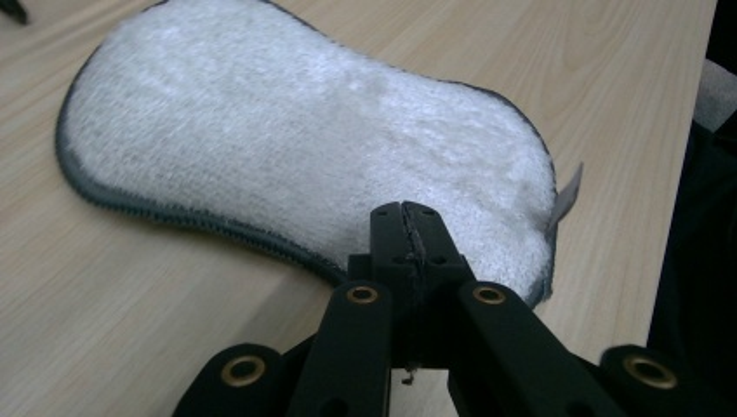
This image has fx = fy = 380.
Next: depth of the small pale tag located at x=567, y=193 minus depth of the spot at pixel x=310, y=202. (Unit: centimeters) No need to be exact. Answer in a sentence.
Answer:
The camera's distance to the small pale tag located at x=567, y=193 is greater than its distance to the spot at pixel x=310, y=202 by 3 cm.
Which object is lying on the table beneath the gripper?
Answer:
A whitish, fuzzy pad with dark edging
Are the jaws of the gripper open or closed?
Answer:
Closed
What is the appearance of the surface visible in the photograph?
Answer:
It is a light brown surface with a wood-grain pattern.
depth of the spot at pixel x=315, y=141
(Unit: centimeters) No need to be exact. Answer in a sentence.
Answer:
The camera sees the spot at pixel x=315, y=141 at a depth of 13 cm.
